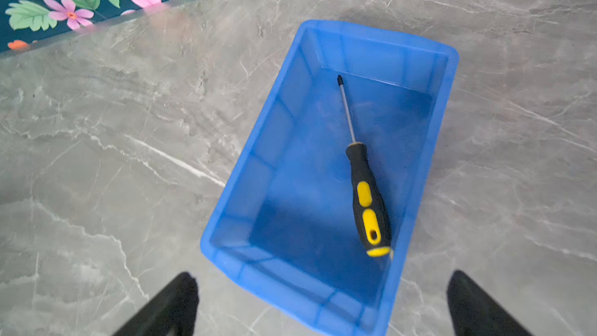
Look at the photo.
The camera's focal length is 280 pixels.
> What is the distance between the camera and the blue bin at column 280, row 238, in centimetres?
roughly 24.1 cm
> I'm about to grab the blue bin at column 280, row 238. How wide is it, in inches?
roughly 5.1 in
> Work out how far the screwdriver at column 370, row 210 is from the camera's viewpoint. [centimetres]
roughly 20.8 cm
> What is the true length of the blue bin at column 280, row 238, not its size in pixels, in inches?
roughly 8.1 in
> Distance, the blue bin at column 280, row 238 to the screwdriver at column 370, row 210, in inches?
roughly 3.4 in
